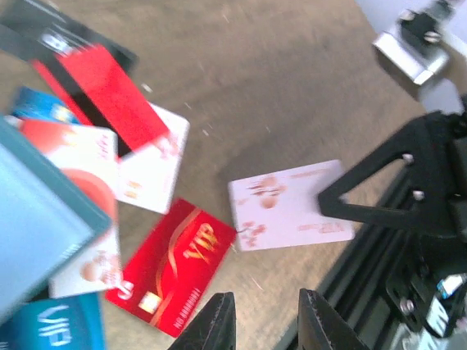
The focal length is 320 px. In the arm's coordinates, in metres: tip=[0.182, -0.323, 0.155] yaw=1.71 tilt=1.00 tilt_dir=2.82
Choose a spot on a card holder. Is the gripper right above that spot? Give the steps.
Card holder: pixel (50, 221)
Spot straight below the gripper: (142, 325)
Error right in the image ~ -0.063 m
Error up in the image ~ 0.053 m
Image right, in the arm's axes = (cos(yaw), sin(yaw)) = (cos(1.71), sin(1.71)) = (-0.139, 0.990)
Image up, in the arm's axes = (-sin(yaw), cos(yaw)) = (-0.990, -0.139)
Move = error right * image right + error up * image up = -0.063 * (-0.139, 0.990) + 0.053 * (-0.990, -0.139) = (-0.044, -0.070) m
Target = tip + move = (0.182, -0.323) + (-0.044, -0.070) = (0.138, -0.393) m
Length of the move = sqrt((-0.044)**2 + (-0.070)**2) = 0.083 m
Lined up (within 0.02 m)? 0.083 >= 0.02, so no
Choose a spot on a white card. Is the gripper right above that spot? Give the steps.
White card: pixel (148, 174)
Spot straight below the gripper: (142, 325)
Error right in the image ~ -0.011 m
Error up in the image ~ 0.103 m
Image right, in the arm's axes = (cos(yaw), sin(yaw)) = (cos(1.71), sin(1.71)) = (-0.139, 0.990)
Image up, in the arm's axes = (-sin(yaw), cos(yaw)) = (-0.990, -0.139)
Move = error right * image right + error up * image up = -0.011 * (-0.139, 0.990) + 0.103 * (-0.990, -0.139) = (-0.100, -0.025) m
Target = tip + move = (0.182, -0.323) + (-0.100, -0.025) = (0.082, -0.348) m
Length of the move = sqrt((-0.100)**2 + (-0.025)**2) = 0.103 m
Lined up (within 0.02 m)? 0.103 >= 0.02, so no
